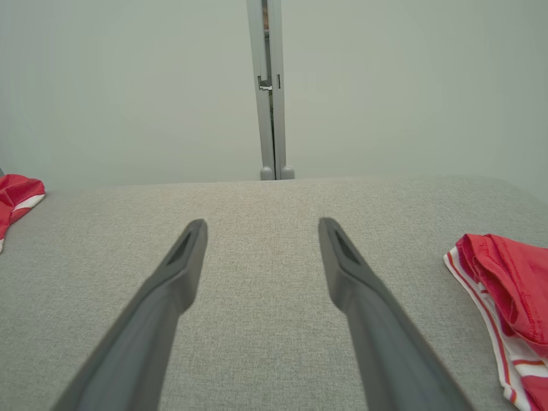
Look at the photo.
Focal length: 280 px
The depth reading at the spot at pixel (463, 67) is 69.2cm.
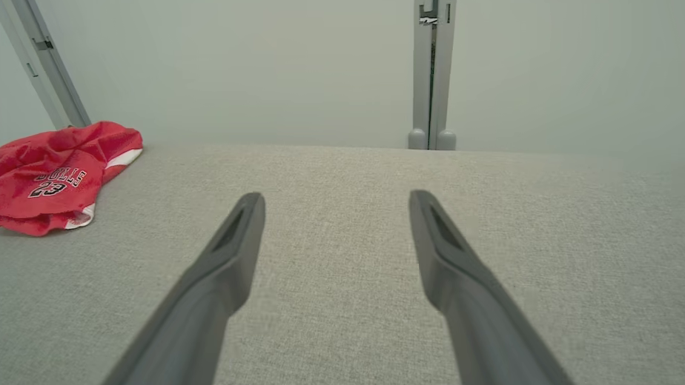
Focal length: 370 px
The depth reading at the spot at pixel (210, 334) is 7.1cm.
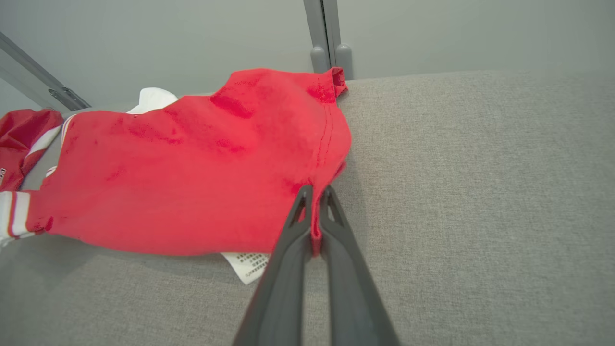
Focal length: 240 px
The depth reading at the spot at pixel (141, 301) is 20.6cm.
